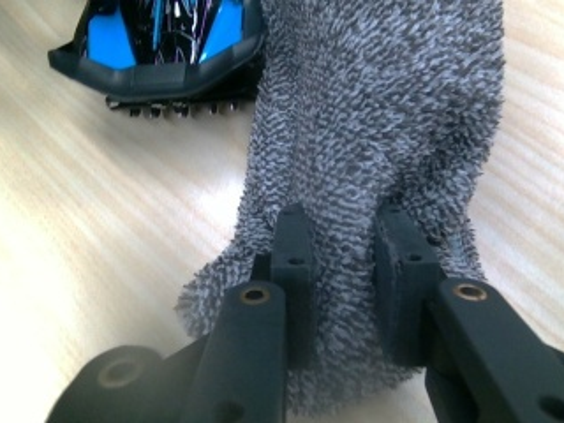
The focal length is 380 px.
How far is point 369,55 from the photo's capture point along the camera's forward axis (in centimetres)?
7.7

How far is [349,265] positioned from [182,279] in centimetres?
7.0

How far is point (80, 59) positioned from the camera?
0.119 meters

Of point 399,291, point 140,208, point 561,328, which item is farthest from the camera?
point 140,208

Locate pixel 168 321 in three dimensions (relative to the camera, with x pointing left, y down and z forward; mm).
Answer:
(36, 35, 124)

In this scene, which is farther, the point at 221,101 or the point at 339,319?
the point at 221,101

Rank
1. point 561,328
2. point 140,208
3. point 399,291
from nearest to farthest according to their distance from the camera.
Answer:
point 399,291
point 561,328
point 140,208

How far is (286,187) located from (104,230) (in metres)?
0.075

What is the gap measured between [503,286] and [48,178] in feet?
0.536

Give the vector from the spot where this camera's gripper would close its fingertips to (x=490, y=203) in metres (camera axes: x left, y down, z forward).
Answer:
(-0.056, -0.009, 0.015)

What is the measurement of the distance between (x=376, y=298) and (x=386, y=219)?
0.016 m

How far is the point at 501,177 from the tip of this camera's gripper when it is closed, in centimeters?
6.7

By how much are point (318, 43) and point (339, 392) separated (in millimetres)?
76

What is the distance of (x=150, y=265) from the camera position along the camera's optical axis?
131mm

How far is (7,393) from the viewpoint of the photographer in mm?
122

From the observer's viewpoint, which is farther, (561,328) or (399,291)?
(561,328)

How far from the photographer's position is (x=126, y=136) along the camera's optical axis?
0.490ft

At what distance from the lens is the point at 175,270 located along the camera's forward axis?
13.0 cm

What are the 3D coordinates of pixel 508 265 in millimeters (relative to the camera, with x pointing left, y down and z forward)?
(-73, 17, 119)

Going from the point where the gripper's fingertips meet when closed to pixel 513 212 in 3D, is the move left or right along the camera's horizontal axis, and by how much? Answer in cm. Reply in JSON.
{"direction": "right", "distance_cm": 6.3}

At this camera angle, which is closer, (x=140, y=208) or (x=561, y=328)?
(x=561, y=328)

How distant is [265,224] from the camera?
0.098m

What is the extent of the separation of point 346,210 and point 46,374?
0.109 meters

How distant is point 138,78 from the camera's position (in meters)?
0.117

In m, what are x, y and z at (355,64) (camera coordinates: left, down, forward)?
(-0.015, -0.030, 0.077)

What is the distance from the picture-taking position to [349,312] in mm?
77

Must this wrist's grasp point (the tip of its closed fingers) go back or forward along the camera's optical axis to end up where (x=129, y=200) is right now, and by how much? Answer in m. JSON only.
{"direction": "forward", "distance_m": 0.029}
